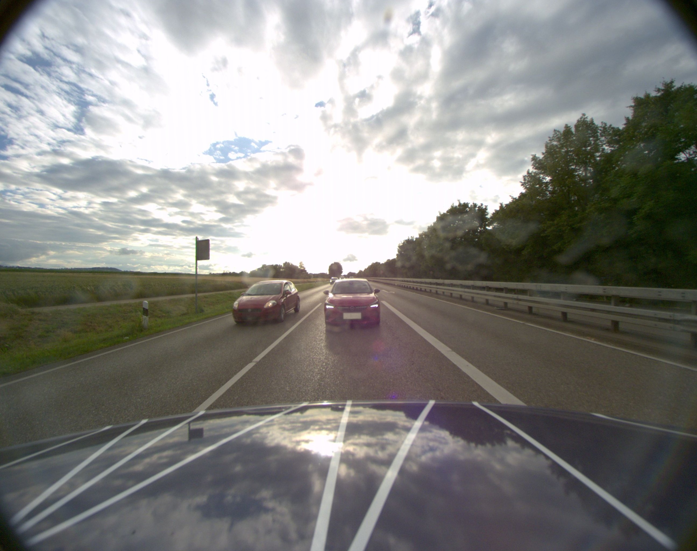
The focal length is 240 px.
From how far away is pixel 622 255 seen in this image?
15917mm

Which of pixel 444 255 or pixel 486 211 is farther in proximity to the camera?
pixel 444 255

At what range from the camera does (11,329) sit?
290 inches

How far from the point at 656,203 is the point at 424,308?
41.2 feet

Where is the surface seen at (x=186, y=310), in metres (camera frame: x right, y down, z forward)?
(-7.93, 1.56, 11.85)

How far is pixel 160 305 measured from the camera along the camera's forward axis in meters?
13.3

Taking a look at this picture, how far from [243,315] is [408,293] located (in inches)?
610

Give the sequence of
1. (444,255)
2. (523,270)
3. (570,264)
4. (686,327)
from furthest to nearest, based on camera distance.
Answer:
(444,255) > (523,270) > (570,264) > (686,327)

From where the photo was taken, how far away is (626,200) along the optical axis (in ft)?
49.3

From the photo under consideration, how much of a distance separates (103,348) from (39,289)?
12569 mm

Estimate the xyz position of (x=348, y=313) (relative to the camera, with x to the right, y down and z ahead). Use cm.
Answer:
(-4, 99, 687)

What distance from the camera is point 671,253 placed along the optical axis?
14.3 m

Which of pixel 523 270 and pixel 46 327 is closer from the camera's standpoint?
pixel 46 327

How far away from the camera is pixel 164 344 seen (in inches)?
261

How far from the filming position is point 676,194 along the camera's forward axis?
1173 centimetres

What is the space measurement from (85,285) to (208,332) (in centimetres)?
1596

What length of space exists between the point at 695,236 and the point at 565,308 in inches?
541

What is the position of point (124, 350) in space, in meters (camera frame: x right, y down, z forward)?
(-5.66, 1.81, 6.14)

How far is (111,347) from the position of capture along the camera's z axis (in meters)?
6.34

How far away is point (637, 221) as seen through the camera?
41.4ft

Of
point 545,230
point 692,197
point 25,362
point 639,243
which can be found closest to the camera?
point 25,362

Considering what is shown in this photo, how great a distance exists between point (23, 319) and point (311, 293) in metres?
17.6

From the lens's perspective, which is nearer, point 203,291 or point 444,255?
point 203,291
